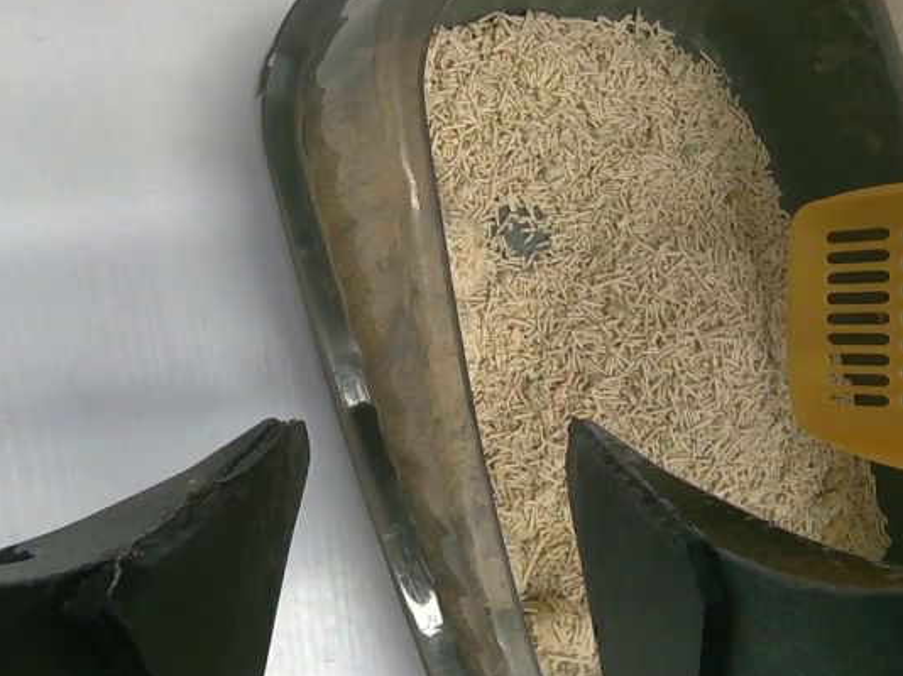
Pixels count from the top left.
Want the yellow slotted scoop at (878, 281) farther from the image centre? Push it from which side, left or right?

Left.

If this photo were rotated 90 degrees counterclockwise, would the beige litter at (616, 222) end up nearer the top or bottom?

Top.

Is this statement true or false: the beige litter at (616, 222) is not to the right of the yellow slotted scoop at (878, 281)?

True.

